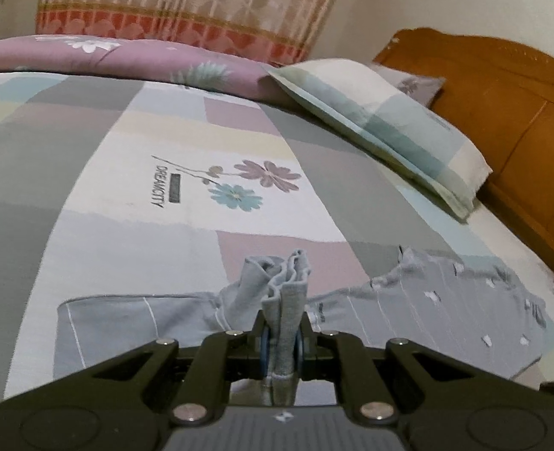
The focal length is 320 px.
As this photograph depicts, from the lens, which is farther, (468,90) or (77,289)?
(468,90)

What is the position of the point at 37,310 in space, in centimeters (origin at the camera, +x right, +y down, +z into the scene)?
(-17.8, 6.0, 18.1)

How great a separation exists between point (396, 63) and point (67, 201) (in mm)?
1719

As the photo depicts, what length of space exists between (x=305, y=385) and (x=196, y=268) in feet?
0.462

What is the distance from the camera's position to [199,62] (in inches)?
32.98

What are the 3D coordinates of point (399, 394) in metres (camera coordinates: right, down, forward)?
(0.033, 0.045, 0.073)

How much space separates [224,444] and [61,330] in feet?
0.649

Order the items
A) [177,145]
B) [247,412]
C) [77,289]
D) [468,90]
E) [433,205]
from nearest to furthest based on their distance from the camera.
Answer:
[247,412] < [77,289] < [177,145] < [433,205] < [468,90]

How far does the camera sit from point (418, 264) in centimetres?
39.1

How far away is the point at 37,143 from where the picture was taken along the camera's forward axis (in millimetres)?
363

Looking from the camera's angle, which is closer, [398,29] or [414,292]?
[414,292]

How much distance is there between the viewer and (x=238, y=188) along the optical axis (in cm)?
43.5

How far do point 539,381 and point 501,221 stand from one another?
0.698 m

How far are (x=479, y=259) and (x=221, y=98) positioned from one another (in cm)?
75.7

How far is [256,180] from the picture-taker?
1.567 ft

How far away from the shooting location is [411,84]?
123.1cm

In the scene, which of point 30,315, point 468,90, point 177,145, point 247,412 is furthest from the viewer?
point 468,90

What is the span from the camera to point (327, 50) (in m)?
2.375

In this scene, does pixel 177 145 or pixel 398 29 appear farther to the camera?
pixel 398 29

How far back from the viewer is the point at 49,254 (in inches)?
8.93

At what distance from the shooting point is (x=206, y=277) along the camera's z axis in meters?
0.276

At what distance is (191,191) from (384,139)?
22.19 inches

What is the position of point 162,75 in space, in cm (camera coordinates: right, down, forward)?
(-32.8, -43.4, 80.6)
